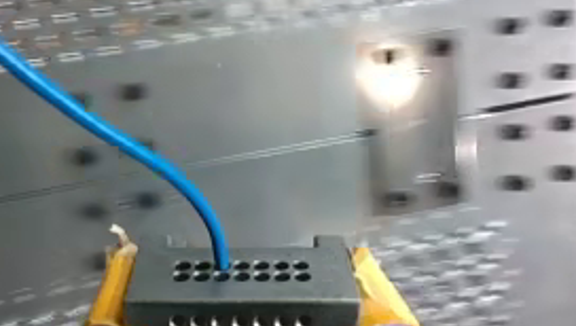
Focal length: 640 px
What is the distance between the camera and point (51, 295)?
Approximately 34.8 centimeters.

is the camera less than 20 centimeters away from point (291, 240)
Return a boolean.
false

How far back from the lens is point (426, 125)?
Close to 36.9 centimeters.

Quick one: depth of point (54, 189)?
34.1 centimeters or so.

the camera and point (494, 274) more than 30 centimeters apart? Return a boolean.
true

